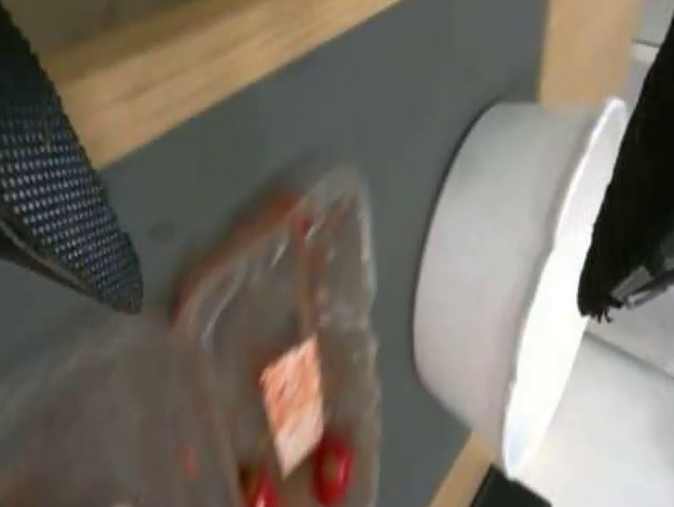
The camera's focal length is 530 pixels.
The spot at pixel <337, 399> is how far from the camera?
304 millimetres
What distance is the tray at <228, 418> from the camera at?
260 millimetres
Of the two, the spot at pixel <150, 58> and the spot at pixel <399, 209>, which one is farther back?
the spot at pixel <399, 209>
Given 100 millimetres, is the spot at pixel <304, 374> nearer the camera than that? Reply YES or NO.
NO
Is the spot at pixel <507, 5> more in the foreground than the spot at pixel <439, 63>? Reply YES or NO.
NO
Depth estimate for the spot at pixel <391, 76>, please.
312 millimetres
